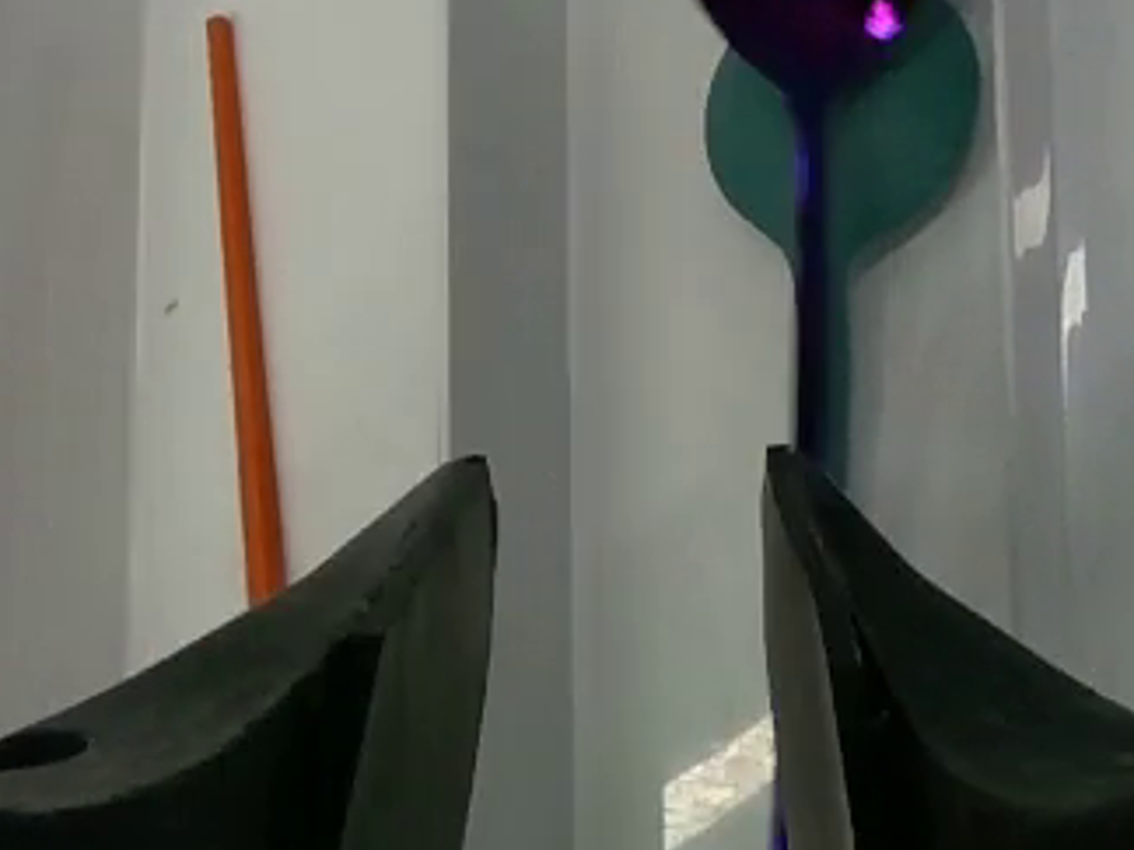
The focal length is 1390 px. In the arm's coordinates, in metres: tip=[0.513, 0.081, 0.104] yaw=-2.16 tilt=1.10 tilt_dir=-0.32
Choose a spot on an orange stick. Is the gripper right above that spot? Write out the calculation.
Orange stick: pixel (243, 320)
Going straight down, the gripper lands at: (847, 502)
Error right in the picture ≈ -0.117 m
Error up in the picture ≈ 0.036 m
Picture right, in the arm's axes = (cos(yaw), sin(yaw)) = (cos(-2.16), sin(-2.16)) = (-0.556, -0.831)
Picture up, in the arm's axes = (-sin(yaw), cos(yaw)) = (0.831, -0.556)
Move = error right × picture right + error up × picture up = -0.117 × (-0.556, -0.831) + 0.036 × (0.831, -0.556) = (0.095, 0.077) m
New position = tip + move = (0.513, 0.081) + (0.095, 0.077) = (0.608, 0.158) m
Length of the move = √(0.095² + 0.077²) = 0.122 m
Lined up (within 0.02 m)? 0.122 ≥ 0.02, so no
